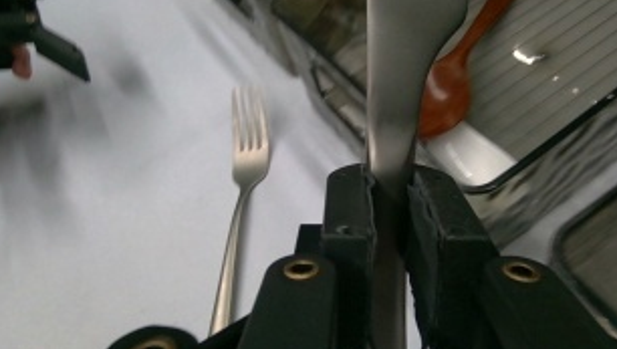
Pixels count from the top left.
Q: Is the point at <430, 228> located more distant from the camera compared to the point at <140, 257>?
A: nope
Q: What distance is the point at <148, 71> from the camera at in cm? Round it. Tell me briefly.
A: Close to 36 cm.
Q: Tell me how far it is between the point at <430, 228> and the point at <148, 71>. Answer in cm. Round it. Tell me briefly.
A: Somewhere around 33 cm.
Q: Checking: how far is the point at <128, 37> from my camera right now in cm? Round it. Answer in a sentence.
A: It's about 39 cm away.
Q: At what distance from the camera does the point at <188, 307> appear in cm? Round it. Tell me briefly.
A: 23 cm from the camera.
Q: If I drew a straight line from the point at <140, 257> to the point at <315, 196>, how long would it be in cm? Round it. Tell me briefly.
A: Approximately 11 cm.
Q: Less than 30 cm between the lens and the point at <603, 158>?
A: yep
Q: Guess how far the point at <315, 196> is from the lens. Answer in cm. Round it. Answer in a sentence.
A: I'd estimate 25 cm.
